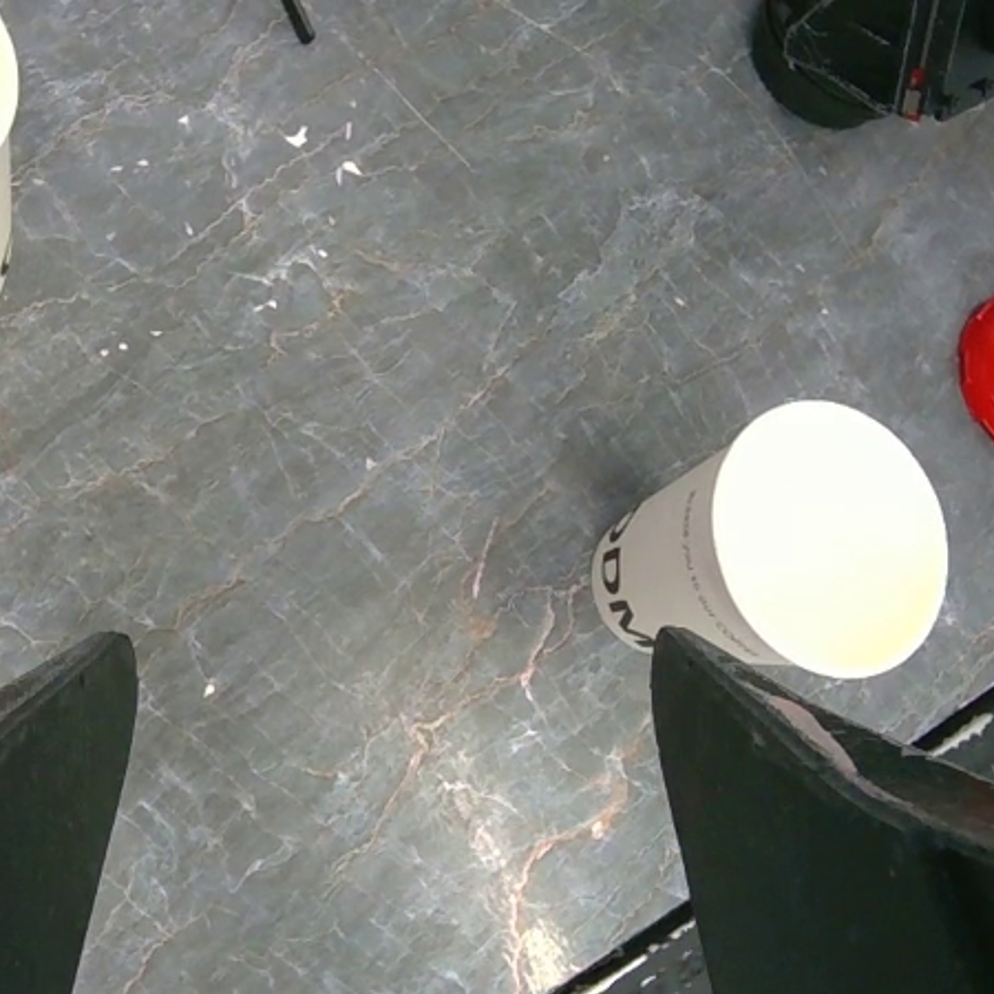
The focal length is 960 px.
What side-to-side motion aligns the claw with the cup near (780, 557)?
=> right: 12.0 centimeters
